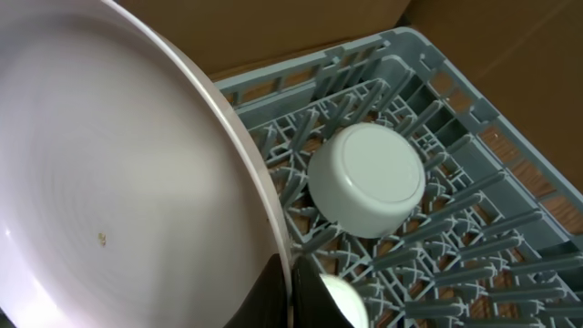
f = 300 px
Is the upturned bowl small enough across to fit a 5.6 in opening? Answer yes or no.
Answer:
Yes.
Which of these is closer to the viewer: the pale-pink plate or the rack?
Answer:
The pale-pink plate.
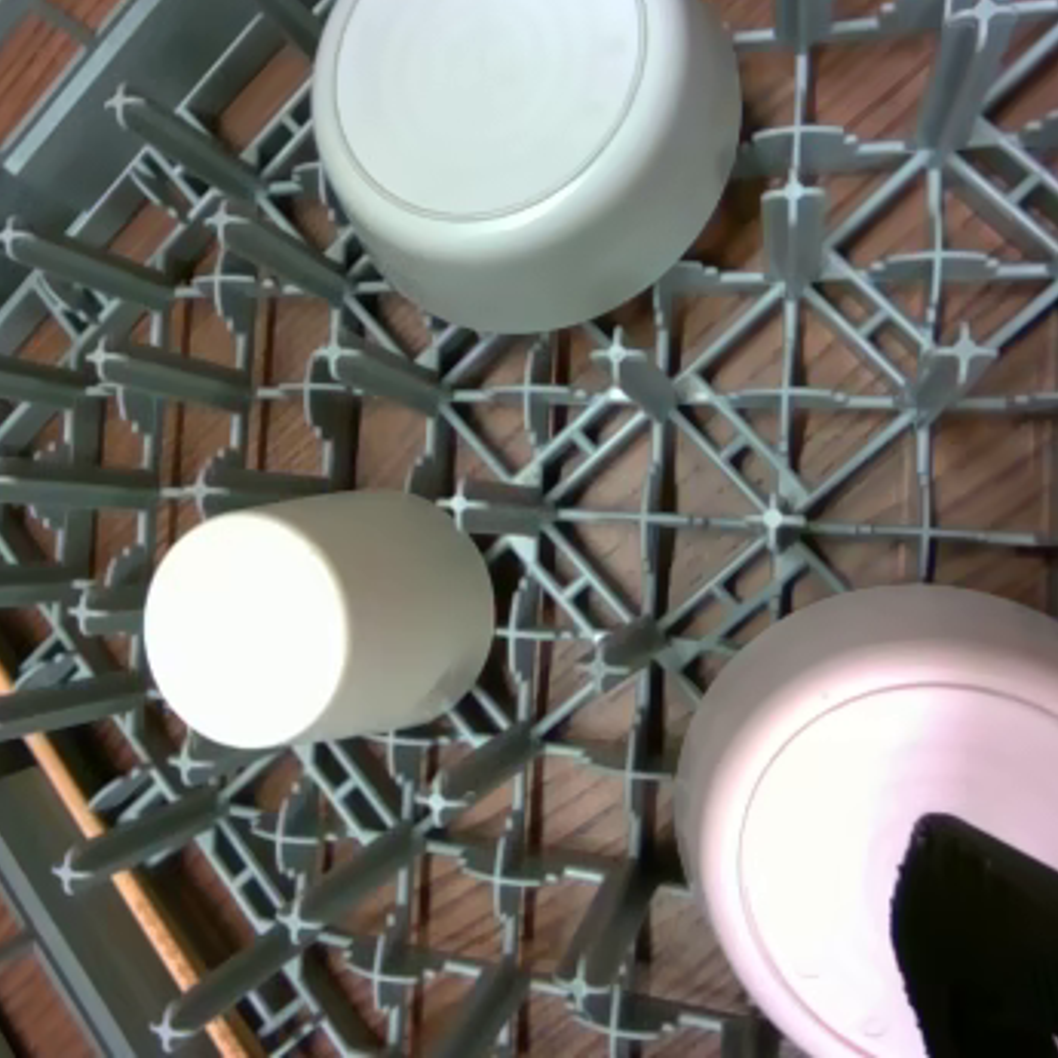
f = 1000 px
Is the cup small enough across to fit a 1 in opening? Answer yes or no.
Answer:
No.
